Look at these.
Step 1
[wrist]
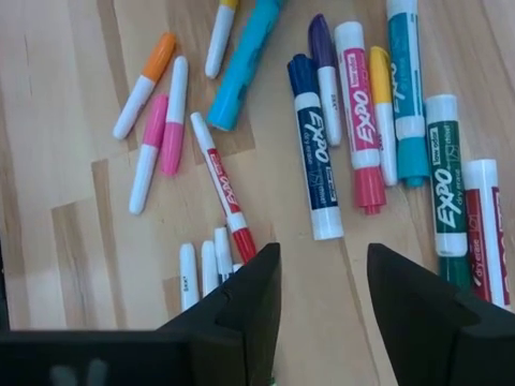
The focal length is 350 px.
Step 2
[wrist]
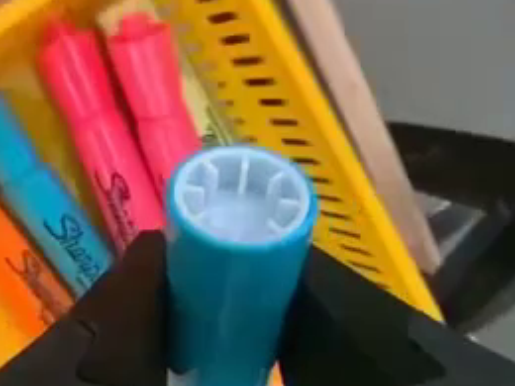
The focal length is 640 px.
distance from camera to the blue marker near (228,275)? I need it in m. 0.077 meters.
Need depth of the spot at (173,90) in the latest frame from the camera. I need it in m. 0.177 meters.
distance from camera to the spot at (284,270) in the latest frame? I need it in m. 0.079 meters.
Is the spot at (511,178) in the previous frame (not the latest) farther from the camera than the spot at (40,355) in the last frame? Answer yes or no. Yes.
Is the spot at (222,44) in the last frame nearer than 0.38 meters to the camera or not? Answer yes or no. Yes.
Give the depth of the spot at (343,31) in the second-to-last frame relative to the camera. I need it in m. 0.214 meters.
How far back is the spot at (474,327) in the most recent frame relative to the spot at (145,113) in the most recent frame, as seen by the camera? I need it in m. 0.061 meters.
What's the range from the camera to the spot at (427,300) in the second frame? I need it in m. 0.206 meters.
